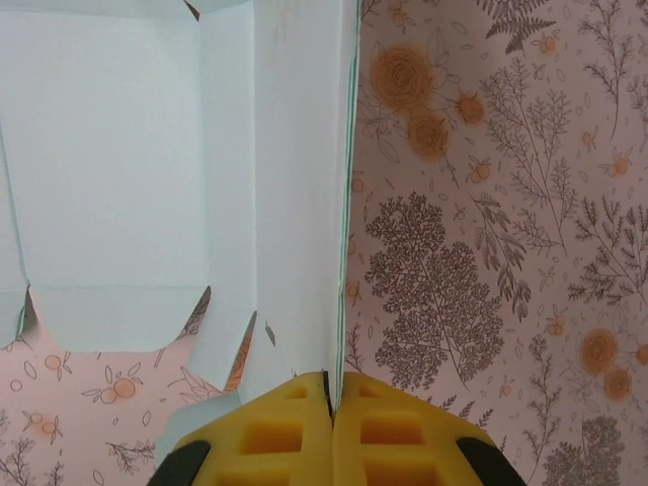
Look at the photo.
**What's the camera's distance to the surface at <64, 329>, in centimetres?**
Around 23 cm

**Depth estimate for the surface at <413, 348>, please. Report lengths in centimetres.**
Around 29 cm

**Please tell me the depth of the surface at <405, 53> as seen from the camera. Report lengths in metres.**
Around 0.26 m

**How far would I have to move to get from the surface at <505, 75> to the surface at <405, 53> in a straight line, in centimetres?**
Around 8 cm

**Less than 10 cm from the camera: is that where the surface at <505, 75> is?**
No

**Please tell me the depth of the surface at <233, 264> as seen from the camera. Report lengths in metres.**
Around 0.21 m

